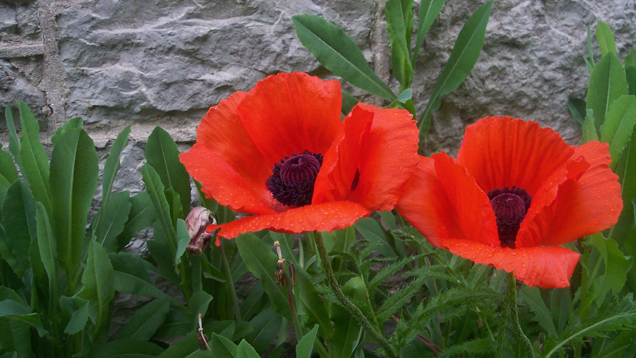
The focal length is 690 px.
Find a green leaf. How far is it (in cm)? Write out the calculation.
Location: (71, 193)
Endpoints: (67, 272), (76, 128)
Size in pixels = √((76 − 67)² + (272 − 128)²) = 144 px
True size ≈ 9.2 cm
Distance = focal length × true size / size in pixels = 690 × 9.2 / 144 = 44.1 cm
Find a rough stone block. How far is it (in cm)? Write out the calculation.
Location: (189, 46)
Endpoints: (65, 69), (374, 14)
Size in pixels = √((374 − 65)² + (69 − 14)²) = 314 px
True size ≈ 24.7 cm
Distance = focal length × true size / size in pixels = 690 × 24.7 / 314 = 54.3 cm
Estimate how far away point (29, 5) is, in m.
0.518
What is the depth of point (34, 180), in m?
0.446
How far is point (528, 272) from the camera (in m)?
0.317
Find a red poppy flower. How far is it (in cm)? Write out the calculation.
Location: (301, 155)
Endpoints: (179, 155), (415, 155)
Size in pixels = 415 − 179 = 236 px
True size ≈ 12.5 cm
Distance = focal length × true size / size in pixels = 690 × 12.5 / 236 = 36.5 cm
